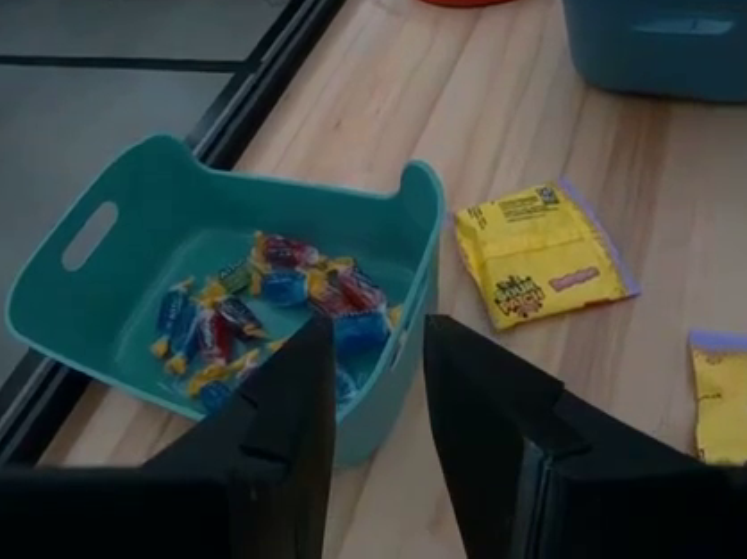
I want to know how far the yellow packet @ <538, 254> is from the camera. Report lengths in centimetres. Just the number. 29.8
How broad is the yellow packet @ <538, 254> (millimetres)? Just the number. 71
